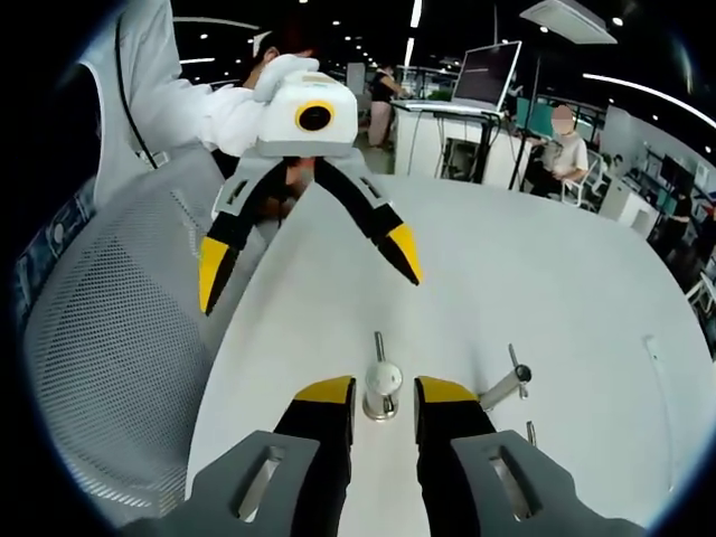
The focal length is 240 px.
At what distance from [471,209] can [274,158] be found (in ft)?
1.113

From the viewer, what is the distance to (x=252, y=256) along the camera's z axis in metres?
0.276

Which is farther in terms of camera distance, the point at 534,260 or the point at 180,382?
the point at 534,260

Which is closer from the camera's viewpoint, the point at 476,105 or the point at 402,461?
the point at 402,461

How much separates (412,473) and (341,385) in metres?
0.099

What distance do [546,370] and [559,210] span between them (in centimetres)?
47.3

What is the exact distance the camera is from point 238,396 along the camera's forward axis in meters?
0.154

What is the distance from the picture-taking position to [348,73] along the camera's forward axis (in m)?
3.555

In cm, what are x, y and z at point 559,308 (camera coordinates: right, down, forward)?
(23.3, 4.2, 22.5)

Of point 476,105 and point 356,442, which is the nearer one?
point 356,442

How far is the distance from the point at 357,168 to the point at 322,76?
0.086m

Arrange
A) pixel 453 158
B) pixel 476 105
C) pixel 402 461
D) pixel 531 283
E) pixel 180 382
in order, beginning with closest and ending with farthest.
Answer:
1. pixel 402 461
2. pixel 180 382
3. pixel 531 283
4. pixel 476 105
5. pixel 453 158

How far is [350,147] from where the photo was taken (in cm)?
17.3

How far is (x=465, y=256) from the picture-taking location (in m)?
0.289

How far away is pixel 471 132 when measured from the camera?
4.848ft

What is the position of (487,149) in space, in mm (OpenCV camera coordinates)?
(394, -427, 664)

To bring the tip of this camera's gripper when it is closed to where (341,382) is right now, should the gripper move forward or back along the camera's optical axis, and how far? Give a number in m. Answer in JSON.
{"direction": "back", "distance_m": 0.024}

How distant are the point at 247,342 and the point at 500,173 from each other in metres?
2.092

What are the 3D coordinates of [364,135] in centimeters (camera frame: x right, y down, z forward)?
(-14.1, -253.6, 384.1)

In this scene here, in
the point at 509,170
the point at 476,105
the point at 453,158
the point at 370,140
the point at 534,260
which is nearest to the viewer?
the point at 534,260

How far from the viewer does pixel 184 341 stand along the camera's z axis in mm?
182

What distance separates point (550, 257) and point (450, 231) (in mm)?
175

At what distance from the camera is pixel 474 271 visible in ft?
0.884

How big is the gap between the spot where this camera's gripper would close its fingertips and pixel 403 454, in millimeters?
67

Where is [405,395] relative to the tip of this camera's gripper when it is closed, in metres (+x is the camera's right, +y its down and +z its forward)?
(0.022, 0.031, 0.040)

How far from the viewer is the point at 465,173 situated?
7.861 feet

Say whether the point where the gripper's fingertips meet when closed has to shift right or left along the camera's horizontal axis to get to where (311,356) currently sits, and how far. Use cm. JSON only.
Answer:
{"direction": "left", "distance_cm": 5.5}
